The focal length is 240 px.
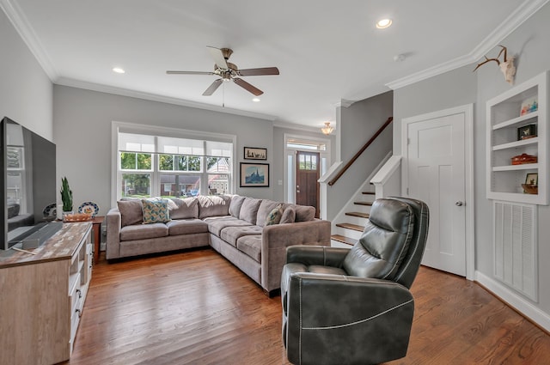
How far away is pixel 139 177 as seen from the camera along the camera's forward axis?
4.33m

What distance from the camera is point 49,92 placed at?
339 centimetres

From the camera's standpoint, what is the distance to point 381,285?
1388 mm

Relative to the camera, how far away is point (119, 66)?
315 cm

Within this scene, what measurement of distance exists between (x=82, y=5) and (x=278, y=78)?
222 centimetres

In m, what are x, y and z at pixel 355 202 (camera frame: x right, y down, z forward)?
(1.52, 0.37, 4.56)

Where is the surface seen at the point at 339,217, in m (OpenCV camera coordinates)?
(1.20, 0.65, 4.46)

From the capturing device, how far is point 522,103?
2.31 meters

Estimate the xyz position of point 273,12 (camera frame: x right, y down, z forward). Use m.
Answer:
(-0.01, -1.46, 2.07)

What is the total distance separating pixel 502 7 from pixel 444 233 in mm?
2385

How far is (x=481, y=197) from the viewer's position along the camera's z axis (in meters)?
2.71

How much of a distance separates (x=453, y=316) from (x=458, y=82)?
2.60 meters

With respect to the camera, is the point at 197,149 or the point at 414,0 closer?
the point at 414,0

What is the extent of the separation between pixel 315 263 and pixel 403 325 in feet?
2.42

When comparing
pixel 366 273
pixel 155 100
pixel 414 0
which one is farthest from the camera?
pixel 155 100

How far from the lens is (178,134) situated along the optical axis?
4.60m

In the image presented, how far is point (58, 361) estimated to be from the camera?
1.53 m

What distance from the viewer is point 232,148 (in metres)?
5.22

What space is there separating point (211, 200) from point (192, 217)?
1.55ft

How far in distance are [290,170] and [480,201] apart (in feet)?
14.1

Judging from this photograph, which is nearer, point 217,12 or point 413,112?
point 217,12

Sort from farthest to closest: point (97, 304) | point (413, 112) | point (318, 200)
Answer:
1. point (318, 200)
2. point (413, 112)
3. point (97, 304)
